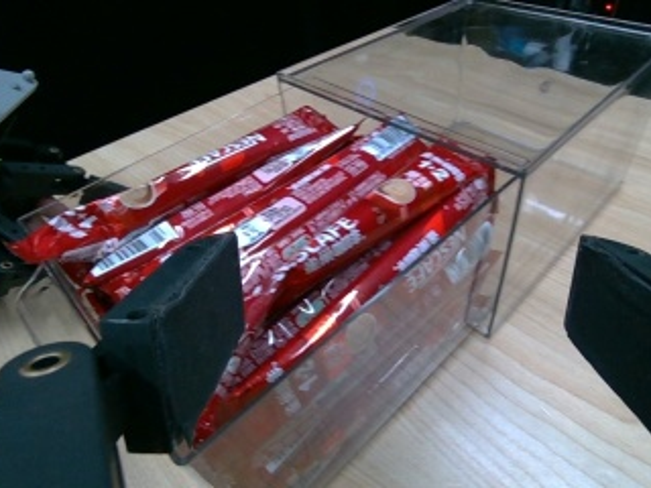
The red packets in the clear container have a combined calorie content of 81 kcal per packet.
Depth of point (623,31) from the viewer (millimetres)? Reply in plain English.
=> 261 mm from the camera.
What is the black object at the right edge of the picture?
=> It is one of the gripper's fingers.
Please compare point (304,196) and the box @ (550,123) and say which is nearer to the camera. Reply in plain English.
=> It's point (304,196).
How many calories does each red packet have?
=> 81 kcal
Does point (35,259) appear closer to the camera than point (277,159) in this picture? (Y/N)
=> Y.
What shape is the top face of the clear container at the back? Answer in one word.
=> Rectangular
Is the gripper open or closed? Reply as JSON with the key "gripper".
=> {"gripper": "open"}
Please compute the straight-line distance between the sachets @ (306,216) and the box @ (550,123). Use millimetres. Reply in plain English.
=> The distance is about 264 mm.
